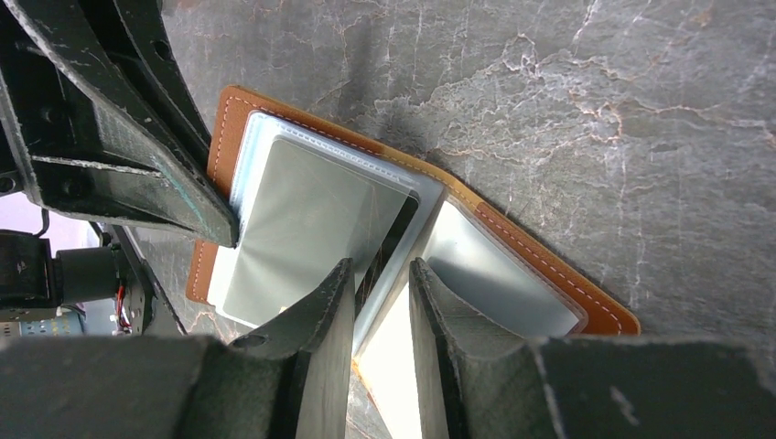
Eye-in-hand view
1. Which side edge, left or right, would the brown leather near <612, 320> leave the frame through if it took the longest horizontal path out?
Left
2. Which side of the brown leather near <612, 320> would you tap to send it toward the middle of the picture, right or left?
Right
